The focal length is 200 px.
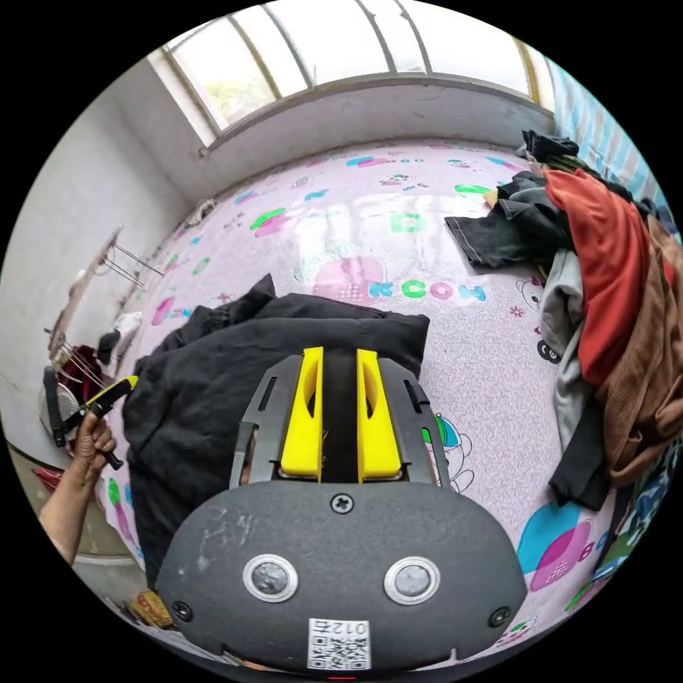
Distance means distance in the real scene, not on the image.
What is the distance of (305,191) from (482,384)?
1517 mm

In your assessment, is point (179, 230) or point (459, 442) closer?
point (459, 442)

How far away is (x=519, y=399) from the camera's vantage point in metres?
0.358

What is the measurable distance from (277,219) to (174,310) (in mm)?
810

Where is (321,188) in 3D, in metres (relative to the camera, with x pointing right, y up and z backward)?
(-0.147, 1.070, -1.081)

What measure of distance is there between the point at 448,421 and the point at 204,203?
304.8 centimetres

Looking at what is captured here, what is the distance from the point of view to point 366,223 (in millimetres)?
764

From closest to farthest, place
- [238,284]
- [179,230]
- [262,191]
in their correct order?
[238,284], [262,191], [179,230]

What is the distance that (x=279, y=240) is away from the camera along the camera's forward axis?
869 millimetres

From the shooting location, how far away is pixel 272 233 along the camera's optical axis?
0.935 m

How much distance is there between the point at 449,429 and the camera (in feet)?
1.253

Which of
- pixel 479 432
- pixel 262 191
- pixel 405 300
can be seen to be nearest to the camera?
pixel 479 432

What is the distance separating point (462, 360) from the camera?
438 millimetres

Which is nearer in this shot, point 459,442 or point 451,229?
point 459,442

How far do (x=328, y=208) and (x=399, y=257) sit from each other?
57.9 cm

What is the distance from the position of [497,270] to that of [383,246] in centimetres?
41.1

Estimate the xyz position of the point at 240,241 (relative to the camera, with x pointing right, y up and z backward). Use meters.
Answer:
(-0.622, 0.651, -1.014)

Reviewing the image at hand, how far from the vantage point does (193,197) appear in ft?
6.743

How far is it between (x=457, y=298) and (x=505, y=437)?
38.7 cm

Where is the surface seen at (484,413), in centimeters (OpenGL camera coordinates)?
(32.0, -14.3, -37.3)

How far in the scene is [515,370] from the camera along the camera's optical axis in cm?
38.7

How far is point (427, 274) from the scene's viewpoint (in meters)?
0.569

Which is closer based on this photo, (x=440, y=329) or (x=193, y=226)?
(x=440, y=329)
